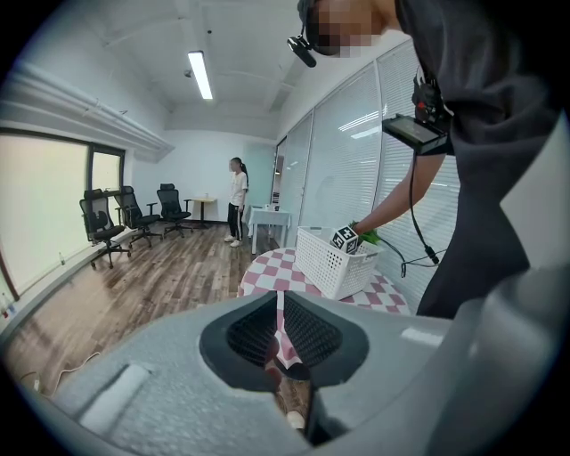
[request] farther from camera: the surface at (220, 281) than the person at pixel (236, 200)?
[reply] No
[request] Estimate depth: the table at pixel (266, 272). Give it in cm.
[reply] 61.8cm
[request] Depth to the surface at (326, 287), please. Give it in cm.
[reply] 49.2cm
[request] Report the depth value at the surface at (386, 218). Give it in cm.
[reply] 37.6cm
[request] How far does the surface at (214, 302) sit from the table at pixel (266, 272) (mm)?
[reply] 972mm
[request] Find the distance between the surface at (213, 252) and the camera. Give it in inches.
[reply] 83.0in
